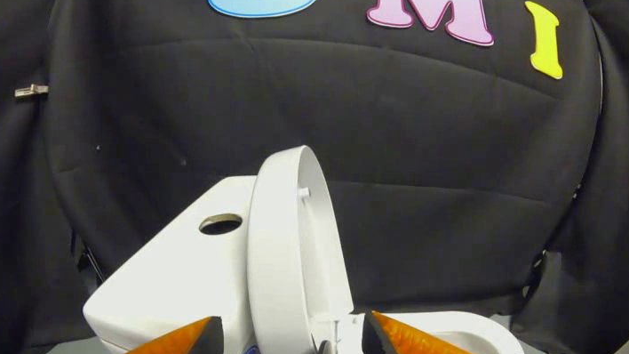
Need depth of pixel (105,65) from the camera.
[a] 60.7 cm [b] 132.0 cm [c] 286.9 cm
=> [a] 60.7 cm
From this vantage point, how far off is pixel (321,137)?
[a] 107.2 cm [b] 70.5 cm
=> [b] 70.5 cm
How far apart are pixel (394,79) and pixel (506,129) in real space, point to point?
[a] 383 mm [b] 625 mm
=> [a] 383 mm
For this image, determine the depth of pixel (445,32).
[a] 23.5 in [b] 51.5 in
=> [a] 23.5 in
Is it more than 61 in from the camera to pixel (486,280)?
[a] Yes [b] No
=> [b] No
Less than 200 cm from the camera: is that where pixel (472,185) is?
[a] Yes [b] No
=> [a] Yes
